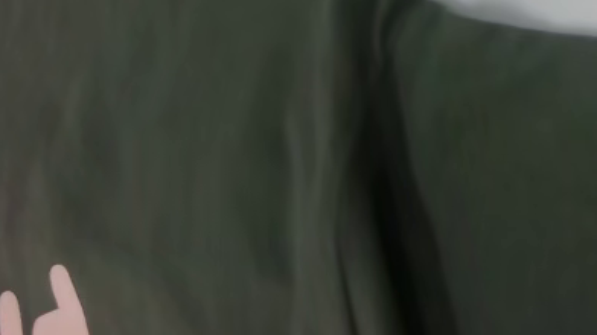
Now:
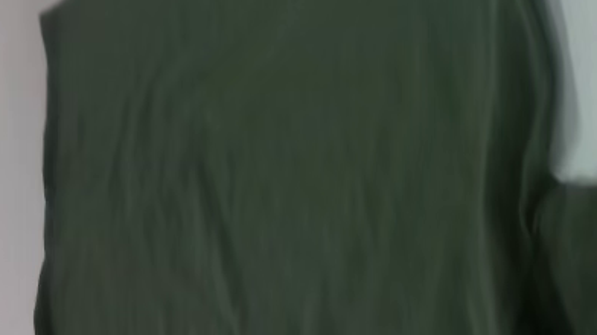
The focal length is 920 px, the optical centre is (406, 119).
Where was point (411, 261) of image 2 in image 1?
[220, 59]
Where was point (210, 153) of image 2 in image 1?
out of view
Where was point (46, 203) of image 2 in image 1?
out of view
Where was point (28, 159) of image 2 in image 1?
out of view
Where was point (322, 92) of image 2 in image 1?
out of view
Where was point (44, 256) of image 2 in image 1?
out of view
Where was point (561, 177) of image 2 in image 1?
out of view
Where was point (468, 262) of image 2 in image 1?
[294, 71]
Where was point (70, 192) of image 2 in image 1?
out of view
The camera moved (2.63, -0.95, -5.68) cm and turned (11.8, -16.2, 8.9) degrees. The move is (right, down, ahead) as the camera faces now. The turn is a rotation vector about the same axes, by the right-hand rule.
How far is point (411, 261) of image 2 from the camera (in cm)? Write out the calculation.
In image 1: (220, 59)
Lens distortion: small
Without the rotation = (220, 59) rotated by (-11.8, 16.2, -8.9) degrees = (490, 259)
Parallax in x = 490 - 411 = 79 px
Pixels from centre = 490 - 406 = 84 px
Depth = (focal length · move right - pixels from centre · move ahead) / parallax = (920 · 2.63 - 84 · (-5.68)) / 79 = (2419.6 - (-477.12)) / 79 = 2896.72 / 79 = 36.7 cm
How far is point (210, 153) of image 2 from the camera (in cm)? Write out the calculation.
In image 1: out of view, so can't triangulate
Depth by eye ≈ 53.4 cm
